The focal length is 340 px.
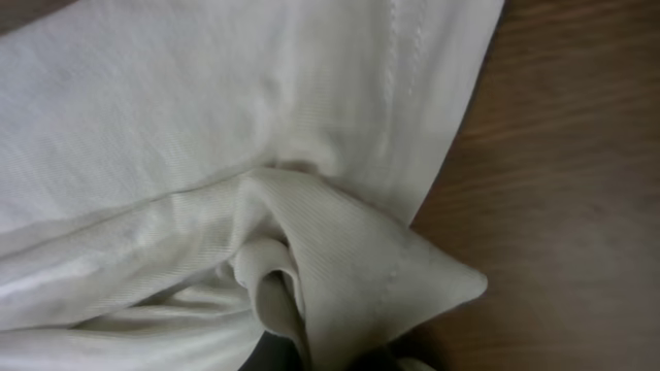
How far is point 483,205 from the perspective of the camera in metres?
0.084

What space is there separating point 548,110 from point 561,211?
0.026 meters

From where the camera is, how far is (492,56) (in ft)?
0.235

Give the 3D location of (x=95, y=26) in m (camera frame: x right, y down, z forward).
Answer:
(-0.056, -0.038, 0.080)

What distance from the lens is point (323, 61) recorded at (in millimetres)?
75

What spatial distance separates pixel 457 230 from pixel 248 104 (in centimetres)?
6.2

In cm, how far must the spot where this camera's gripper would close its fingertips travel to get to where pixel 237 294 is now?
2.6

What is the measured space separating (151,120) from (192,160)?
0.047 ft

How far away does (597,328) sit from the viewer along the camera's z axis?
3.64 inches

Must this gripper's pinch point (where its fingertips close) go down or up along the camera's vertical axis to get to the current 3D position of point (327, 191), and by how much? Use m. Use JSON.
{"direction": "up", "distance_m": 0.033}

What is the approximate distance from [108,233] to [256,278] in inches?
1.91

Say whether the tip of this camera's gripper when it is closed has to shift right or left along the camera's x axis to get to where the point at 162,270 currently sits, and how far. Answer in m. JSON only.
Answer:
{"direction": "left", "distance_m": 0.049}

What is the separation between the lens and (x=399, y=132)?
77 millimetres

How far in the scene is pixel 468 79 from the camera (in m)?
0.072

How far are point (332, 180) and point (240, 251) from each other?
0.106ft

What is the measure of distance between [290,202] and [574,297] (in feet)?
0.266

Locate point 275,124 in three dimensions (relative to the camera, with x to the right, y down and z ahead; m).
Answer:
(-0.012, -0.015, 0.082)

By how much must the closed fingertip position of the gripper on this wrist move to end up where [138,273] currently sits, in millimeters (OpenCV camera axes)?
(-57, -8, 7)

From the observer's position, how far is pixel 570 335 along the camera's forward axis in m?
0.094

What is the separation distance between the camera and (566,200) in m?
0.081

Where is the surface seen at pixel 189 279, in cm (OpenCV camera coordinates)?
(-4.2, 2.9, 10.2)

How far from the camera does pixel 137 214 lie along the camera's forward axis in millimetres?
95
